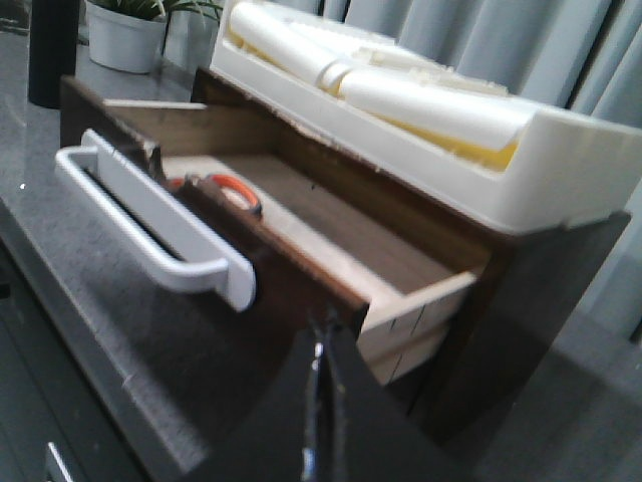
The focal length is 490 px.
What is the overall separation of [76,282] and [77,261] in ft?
0.12

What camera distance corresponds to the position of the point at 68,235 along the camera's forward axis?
523mm

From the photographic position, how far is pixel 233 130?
494 mm

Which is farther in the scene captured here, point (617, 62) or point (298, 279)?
point (617, 62)

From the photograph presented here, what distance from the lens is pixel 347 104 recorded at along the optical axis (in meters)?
0.35

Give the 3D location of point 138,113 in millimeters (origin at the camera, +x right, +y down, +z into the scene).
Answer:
(-158, -99, 420)

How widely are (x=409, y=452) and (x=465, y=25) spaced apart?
95.1 centimetres

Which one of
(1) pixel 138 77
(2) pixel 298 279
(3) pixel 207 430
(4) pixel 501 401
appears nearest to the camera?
(2) pixel 298 279

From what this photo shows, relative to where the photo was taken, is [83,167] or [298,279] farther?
[83,167]

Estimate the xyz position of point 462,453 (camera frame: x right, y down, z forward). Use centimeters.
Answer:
(11.4, 18.4, 41.0)

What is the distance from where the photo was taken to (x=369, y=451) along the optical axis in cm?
6.7

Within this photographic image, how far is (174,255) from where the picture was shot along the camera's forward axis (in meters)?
0.28

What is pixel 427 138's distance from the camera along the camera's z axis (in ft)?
1.02

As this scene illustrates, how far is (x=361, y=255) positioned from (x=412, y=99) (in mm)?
131

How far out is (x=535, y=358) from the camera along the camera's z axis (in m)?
0.49

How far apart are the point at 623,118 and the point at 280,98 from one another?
0.53 meters

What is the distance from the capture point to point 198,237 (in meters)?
0.27

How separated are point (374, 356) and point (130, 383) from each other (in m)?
0.22

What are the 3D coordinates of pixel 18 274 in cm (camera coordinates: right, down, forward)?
(-34.1, 4.9, 55.1)

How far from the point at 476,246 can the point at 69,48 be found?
0.76 m

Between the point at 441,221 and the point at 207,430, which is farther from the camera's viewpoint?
the point at 207,430

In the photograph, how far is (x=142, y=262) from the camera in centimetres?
24.9

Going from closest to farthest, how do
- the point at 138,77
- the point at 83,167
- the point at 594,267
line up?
1. the point at 83,167
2. the point at 594,267
3. the point at 138,77
